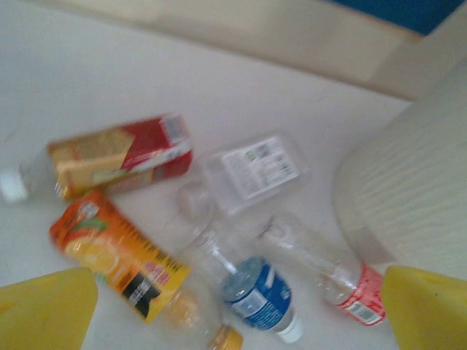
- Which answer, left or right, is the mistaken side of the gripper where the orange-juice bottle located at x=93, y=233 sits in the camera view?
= right
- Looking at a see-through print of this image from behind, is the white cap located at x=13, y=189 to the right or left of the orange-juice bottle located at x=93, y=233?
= right
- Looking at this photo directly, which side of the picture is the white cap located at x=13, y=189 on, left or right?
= left
